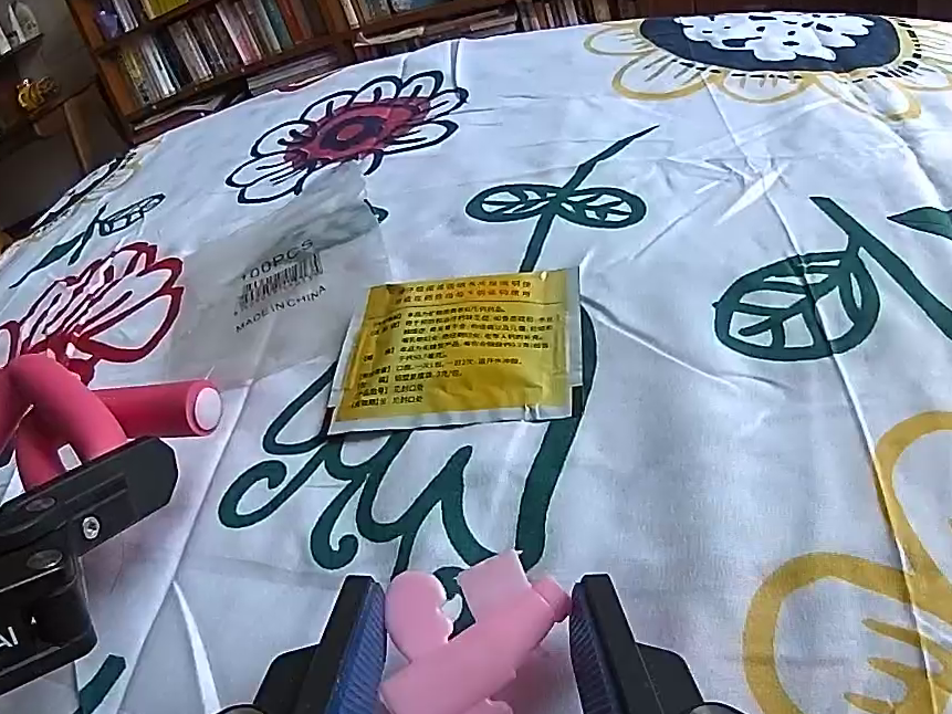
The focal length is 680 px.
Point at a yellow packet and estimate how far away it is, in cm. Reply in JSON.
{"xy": [451, 349], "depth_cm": 19.3}
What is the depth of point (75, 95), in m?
1.64
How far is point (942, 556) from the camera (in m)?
0.12
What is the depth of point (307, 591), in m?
0.15
